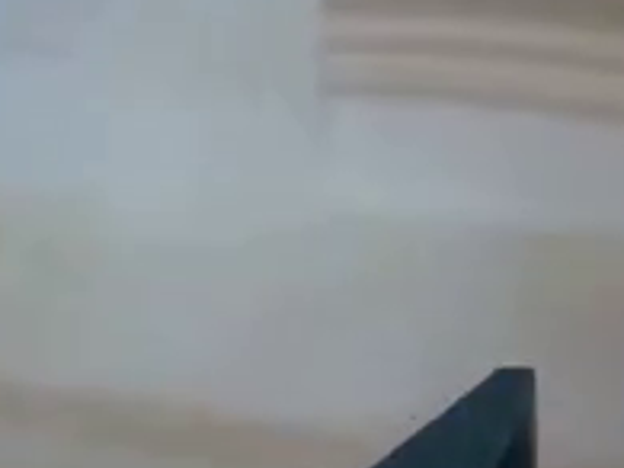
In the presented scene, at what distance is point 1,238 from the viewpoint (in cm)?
19.0

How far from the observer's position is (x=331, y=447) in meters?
0.17

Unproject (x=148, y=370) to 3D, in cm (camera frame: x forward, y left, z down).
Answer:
(18.1, 2.5, 2.2)

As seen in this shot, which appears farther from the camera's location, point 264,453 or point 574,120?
point 264,453

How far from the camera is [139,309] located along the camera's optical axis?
180mm

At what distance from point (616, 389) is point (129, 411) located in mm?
81

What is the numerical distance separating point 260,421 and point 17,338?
0.149 ft

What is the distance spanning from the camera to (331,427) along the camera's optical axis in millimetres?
168

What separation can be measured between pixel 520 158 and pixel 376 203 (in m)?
0.02

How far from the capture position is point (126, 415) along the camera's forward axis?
0.18 m

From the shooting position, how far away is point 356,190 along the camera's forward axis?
0.526 ft

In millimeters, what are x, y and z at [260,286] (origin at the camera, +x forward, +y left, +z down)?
(170, 7, 8)

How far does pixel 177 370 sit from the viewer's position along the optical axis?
179 millimetres

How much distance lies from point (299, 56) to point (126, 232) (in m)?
0.04

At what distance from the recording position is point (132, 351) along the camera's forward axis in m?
0.18

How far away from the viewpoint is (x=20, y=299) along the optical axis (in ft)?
0.62

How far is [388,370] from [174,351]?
3.7cm

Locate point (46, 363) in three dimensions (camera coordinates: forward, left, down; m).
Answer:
(0.190, 0.042, 0.022)
